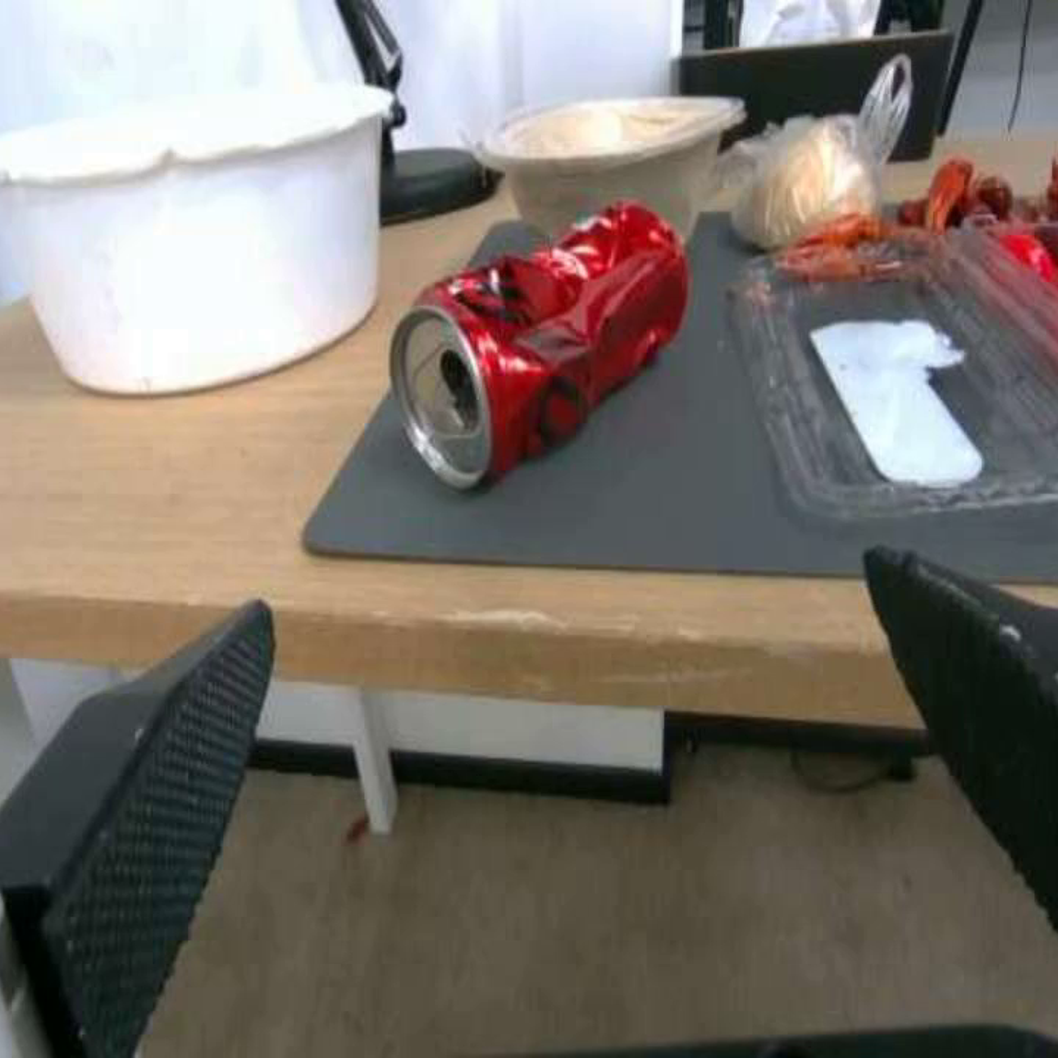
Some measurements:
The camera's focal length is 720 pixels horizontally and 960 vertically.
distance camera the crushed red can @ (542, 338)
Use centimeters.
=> 27.5 cm.
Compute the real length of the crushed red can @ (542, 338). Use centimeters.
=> 14.1 cm.
